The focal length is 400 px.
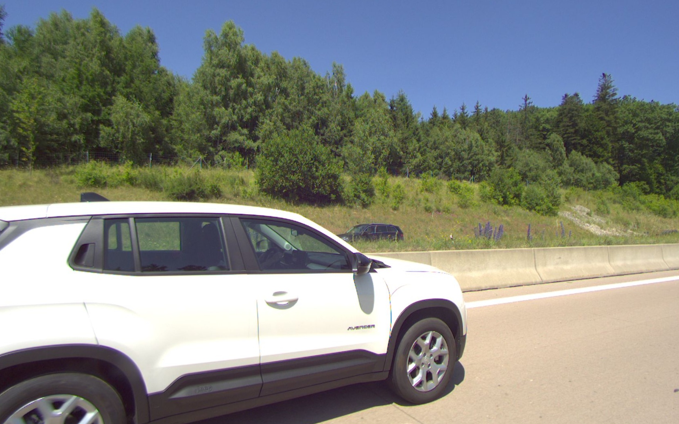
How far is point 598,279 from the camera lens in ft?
33.1

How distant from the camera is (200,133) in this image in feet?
143

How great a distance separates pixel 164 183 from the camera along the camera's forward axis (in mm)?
31923

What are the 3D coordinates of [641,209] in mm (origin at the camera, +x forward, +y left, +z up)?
(77523, -56413, 351)

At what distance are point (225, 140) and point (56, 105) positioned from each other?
57.1 ft

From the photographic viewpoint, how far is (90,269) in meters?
2.61

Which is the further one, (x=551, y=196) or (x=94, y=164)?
(x=551, y=196)

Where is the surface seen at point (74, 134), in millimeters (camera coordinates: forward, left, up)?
(33664, 22872, 6425)

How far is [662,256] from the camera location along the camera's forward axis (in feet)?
46.0

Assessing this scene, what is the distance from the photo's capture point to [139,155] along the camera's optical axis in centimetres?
3662

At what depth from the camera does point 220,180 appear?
122 feet

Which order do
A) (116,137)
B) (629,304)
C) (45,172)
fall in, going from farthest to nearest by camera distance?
(116,137) > (45,172) > (629,304)

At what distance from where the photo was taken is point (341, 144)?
2122 inches

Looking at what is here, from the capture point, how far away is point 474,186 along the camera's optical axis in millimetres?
61781

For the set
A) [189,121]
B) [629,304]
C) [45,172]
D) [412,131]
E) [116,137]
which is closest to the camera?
[629,304]

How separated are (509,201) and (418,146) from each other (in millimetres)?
16759

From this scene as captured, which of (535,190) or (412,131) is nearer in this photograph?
(535,190)

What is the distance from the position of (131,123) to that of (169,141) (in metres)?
7.57

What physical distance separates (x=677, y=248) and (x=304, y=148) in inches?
1130

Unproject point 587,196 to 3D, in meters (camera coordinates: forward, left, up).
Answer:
(76.63, -46.10, 2.73)

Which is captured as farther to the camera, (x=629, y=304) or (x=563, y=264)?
(x=563, y=264)

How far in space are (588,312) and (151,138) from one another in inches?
1626

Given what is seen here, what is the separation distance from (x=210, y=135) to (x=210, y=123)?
7.25 ft
